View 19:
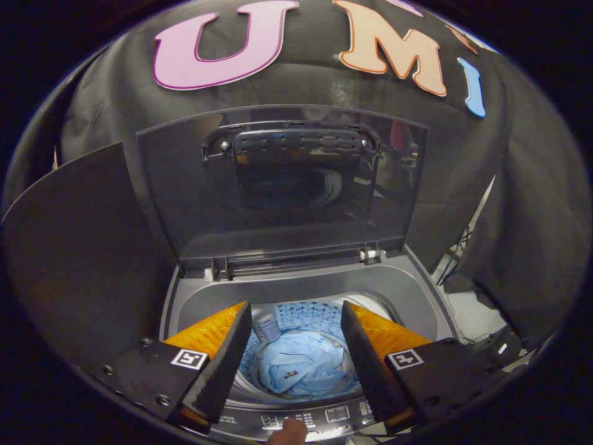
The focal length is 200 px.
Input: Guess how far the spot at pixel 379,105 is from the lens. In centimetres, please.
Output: Close to 32.7 cm.
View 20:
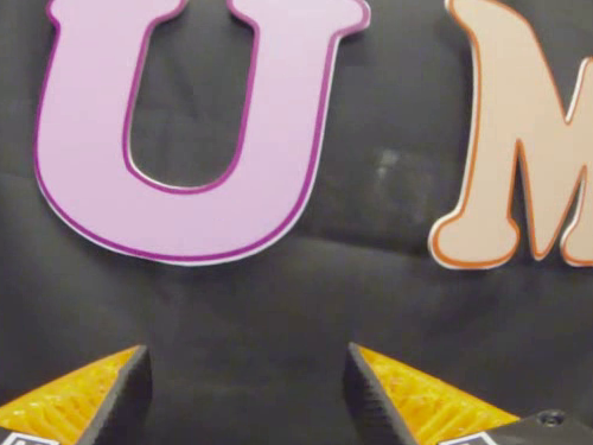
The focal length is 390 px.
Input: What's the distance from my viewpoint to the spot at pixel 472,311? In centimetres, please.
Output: Estimated at 34.3 cm.
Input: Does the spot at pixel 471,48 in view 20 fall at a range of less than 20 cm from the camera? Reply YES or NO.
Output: NO
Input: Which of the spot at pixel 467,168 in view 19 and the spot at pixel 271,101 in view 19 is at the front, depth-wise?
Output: It's the spot at pixel 271,101 in view 19.
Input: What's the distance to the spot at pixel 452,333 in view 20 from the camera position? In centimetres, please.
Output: Close to 34.5 cm.
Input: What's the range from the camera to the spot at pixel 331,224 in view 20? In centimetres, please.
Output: Roughly 32.6 cm from the viewpoint.
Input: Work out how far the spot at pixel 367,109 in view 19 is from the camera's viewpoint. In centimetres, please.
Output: It's about 33.3 cm away.
